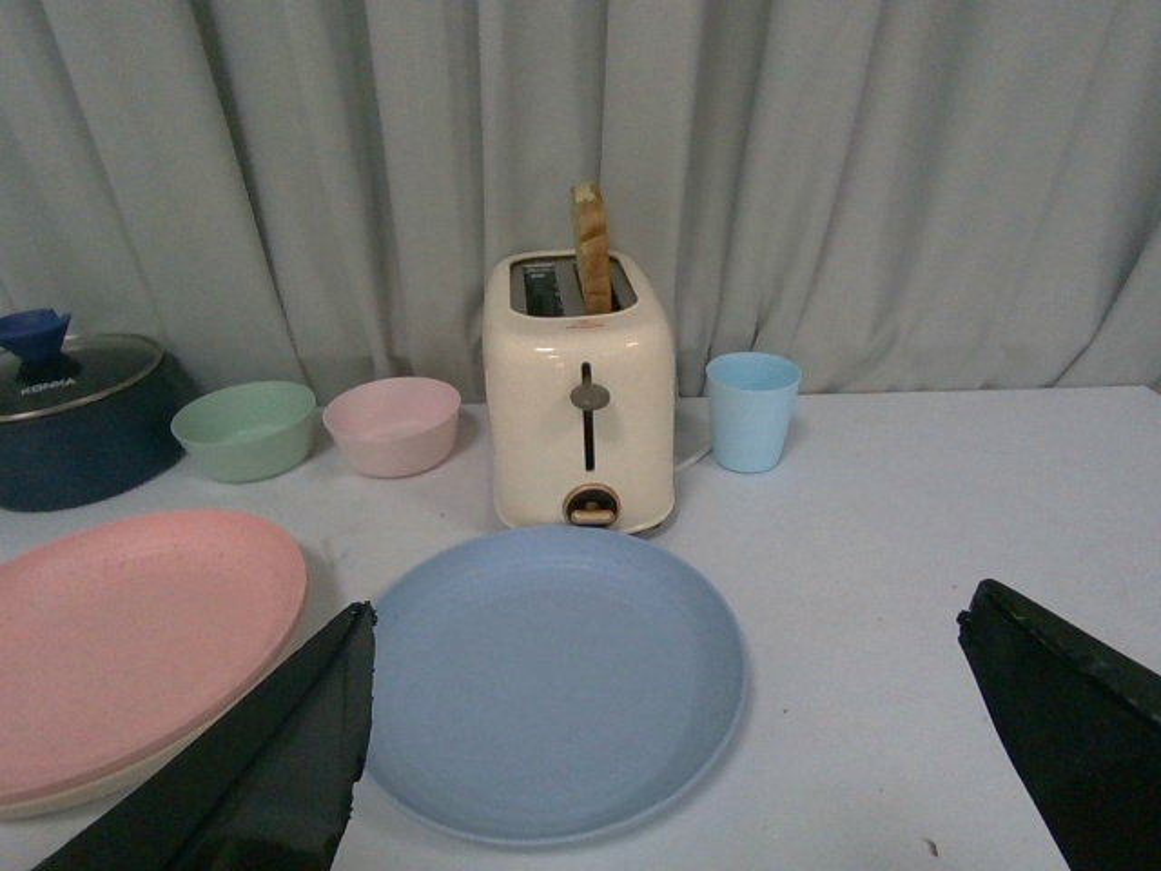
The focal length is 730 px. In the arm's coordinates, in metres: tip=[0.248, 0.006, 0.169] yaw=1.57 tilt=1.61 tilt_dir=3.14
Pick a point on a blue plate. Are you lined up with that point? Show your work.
Blue plate: pixel (563, 663)
Going straight down, the gripper lands: below the image
Gap right in the image ≈ -0.027 m
Gap up in the image ≈ 0.243 m
Image right, in the arm's axes = (cos(yaw), sin(yaw)) = (cos(1.57), sin(1.57)) = (0.001, 1.000)
Image up, in the arm's axes = (-sin(yaw), cos(yaw)) = (-1.000, 0.001)
Move = gap right × image right + gap up × image up = -0.027 × (0.001, 1.000) + 0.243 × (-1.000, 0.001) = (-0.243, -0.027) m
New position = tip + move = (0.248, 0.006) + (-0.243, -0.027) = (0.005, -0.021) m
Distance to move = √((-0.243)² + (-0.027)²) = 0.244 m
Lined up (within 0.02 m)? 0.244 ≥ 0.02, so no
